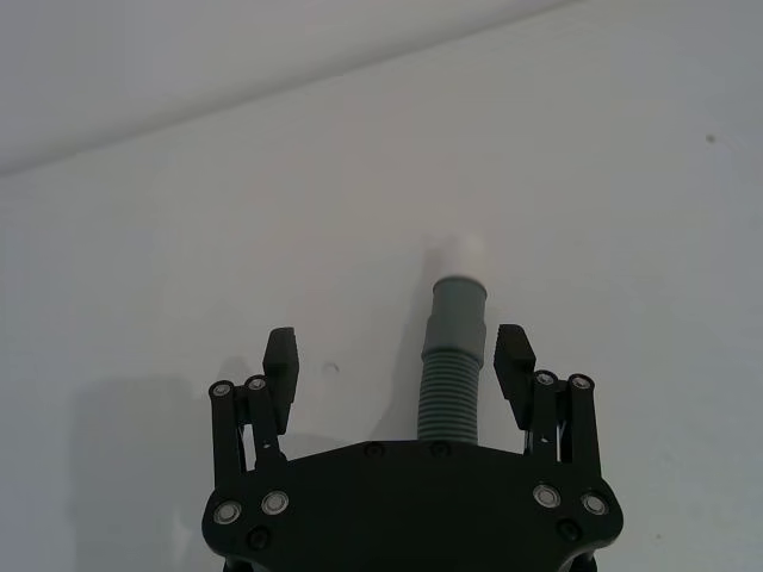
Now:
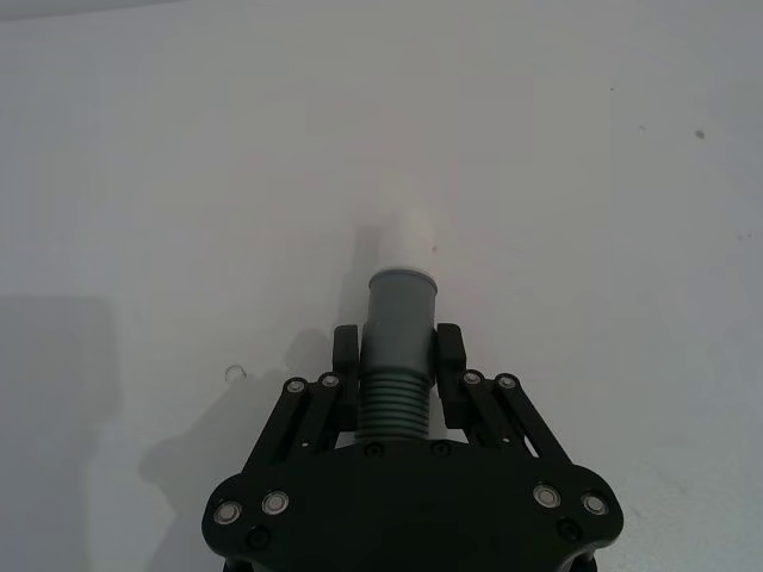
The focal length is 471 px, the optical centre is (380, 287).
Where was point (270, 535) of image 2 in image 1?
on the gripper
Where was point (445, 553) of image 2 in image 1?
on the gripper
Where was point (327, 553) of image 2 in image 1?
on the gripper
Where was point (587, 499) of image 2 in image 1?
on the gripper
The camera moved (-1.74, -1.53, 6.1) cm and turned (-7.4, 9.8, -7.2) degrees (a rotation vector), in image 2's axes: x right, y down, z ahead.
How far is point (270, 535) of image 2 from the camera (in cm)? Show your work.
In image 1: it moves with the camera, so can't triangulate
Estimated depth ≈ 9.3 cm
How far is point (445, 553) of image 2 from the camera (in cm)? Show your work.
In image 1: it moves with the camera, so can't triangulate
Estimated depth ≈ 9.2 cm
